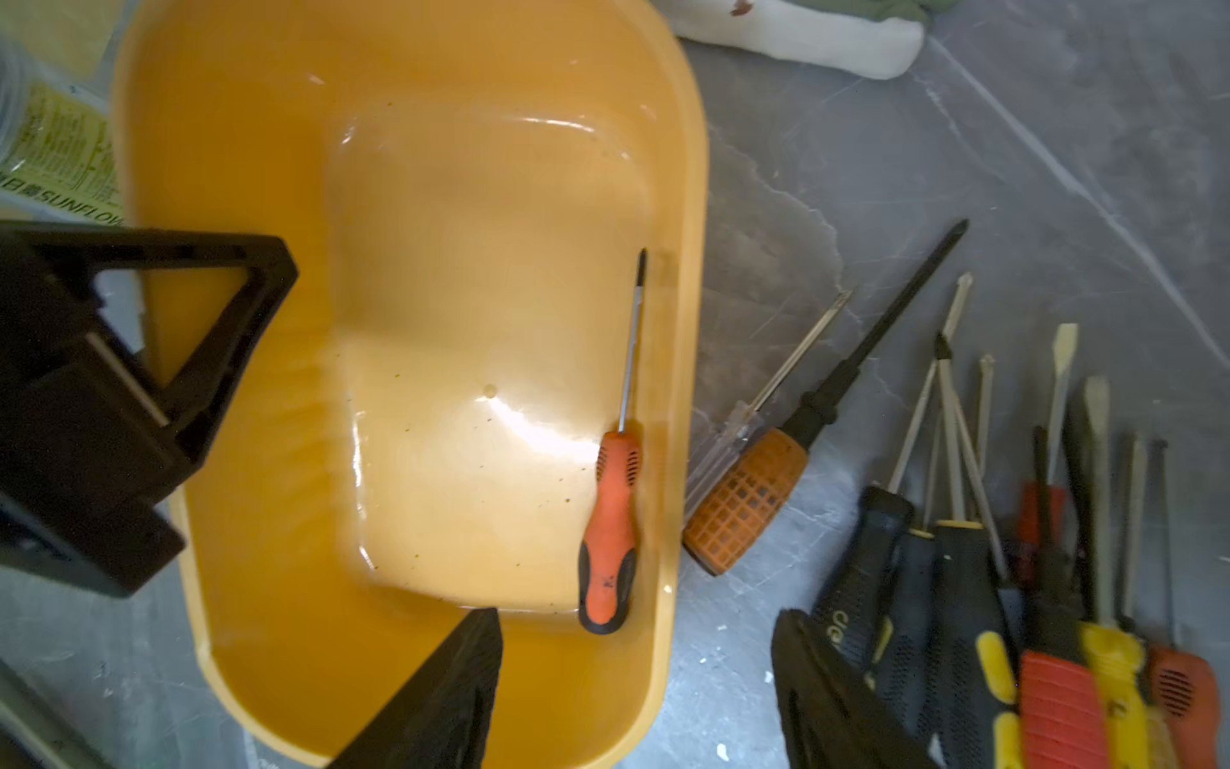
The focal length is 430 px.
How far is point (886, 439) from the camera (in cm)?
19.4
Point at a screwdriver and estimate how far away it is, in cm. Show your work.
Location: (745, 500)
Endpoints: (697, 560), (968, 222)
Apparent size = √((968 - 697)² + (560 - 222)²) = 433 px
Actual size ≈ 18.5 cm
Distance = focal length · actual size / apparent size = 430 · 18.5 / 433 = 18.4 cm
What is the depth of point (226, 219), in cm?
15.0
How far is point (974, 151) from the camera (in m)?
0.198
